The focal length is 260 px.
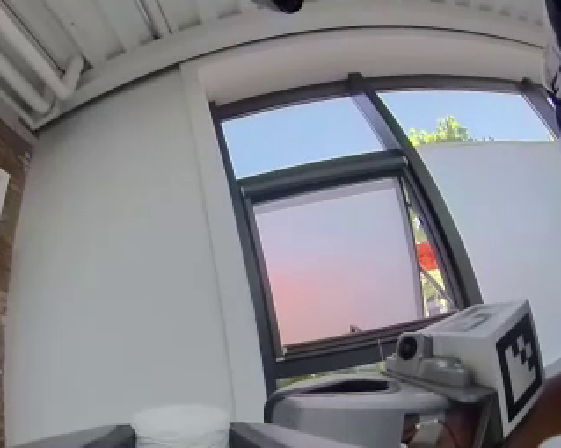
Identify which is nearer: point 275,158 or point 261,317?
point 261,317

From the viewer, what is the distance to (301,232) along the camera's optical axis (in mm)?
1444

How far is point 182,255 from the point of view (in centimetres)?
94.6

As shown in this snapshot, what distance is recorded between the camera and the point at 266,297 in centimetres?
116.9

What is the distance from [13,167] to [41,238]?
625 mm

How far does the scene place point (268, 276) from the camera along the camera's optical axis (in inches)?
49.51

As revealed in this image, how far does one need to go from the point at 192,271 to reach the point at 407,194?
1.276m

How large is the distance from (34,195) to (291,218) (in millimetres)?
1510

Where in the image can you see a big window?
(356,246)

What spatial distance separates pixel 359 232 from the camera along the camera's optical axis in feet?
4.783

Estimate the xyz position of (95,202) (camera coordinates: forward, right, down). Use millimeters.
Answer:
(1085, -862, -144)

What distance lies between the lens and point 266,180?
4.747 feet

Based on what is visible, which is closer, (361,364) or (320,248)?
(361,364)

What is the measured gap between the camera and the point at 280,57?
5.732ft

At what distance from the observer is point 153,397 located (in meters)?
0.681

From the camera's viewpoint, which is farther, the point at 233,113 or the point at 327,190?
the point at 233,113

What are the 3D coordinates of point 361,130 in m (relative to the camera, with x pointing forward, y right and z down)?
(1.832, 0.536, -0.604)

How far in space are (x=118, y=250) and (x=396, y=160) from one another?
1495mm
